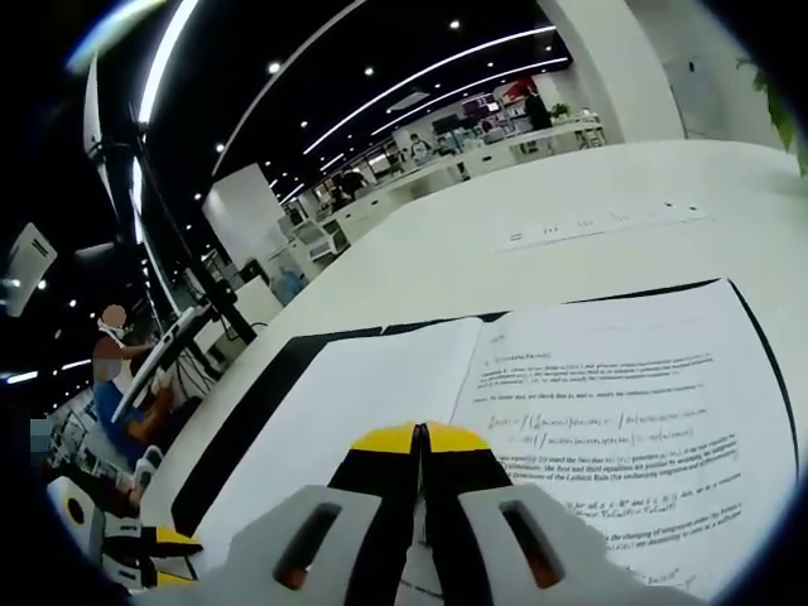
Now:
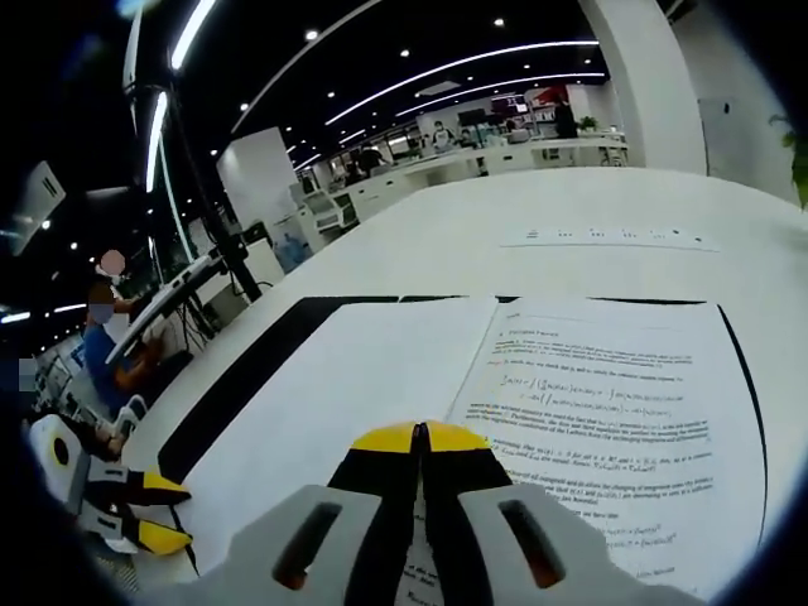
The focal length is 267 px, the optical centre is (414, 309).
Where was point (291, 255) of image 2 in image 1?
[288, 288]
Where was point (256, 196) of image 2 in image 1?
[246, 234]
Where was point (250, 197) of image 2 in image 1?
[240, 236]
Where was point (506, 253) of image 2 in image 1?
[490, 262]
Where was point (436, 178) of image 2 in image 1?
[419, 190]
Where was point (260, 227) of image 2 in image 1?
[255, 265]
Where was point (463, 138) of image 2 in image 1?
[441, 146]
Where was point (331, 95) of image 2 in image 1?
[304, 124]
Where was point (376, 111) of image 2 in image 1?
[351, 133]
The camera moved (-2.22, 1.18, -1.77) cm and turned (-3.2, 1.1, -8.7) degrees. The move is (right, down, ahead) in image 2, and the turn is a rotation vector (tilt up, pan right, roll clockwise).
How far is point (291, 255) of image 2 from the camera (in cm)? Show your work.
Match in image 1: (288, 288)
Lens distortion: too large to triangulate
Estimated depth ≈ 353.8 cm
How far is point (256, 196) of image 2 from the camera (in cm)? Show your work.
Match in image 1: (246, 234)
Lens distortion: too large to triangulate
Estimated depth ≈ 361.3 cm
